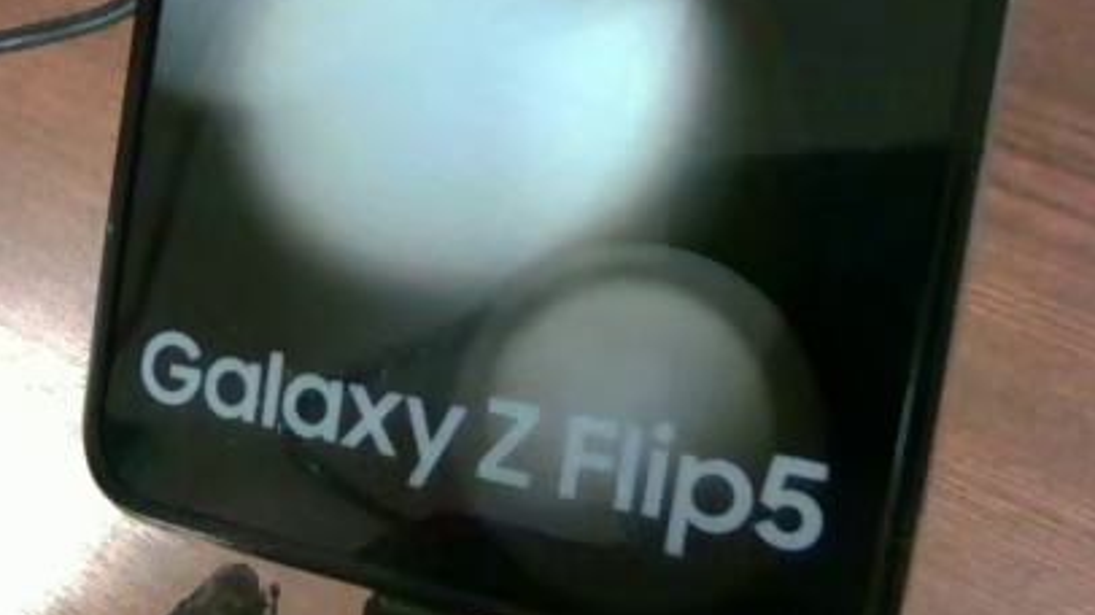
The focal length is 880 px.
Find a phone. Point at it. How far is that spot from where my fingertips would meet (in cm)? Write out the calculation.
Where the fingertips would meet: pixel (443, 613), depth ~ 9.5 cm
Phone: pixel (565, 66), depth ~ 6.8 cm
Forward = object depth - fingertip depth = 6.8 - 9.5 = -2.7 cm
Right of the fingertips ~ 0.9 cm
Down from the fingertips ~ -5.2 cm
Straight-line distance = sqrt(forward**2 + right**2 + down**2) = sqrt((-2.7)**2 + 0.9**2 + (-5.2)**2) = 5.9 cm
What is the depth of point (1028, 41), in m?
0.250
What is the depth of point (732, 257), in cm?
6.4
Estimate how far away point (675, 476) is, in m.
0.064
